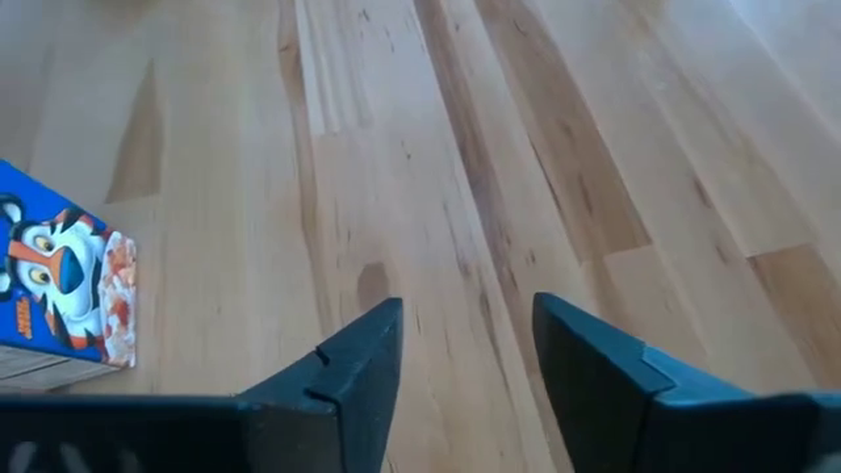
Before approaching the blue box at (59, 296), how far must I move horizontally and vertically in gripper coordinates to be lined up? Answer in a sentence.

Move 0.165 m to the left and 0.030 m down.

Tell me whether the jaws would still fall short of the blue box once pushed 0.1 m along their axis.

no

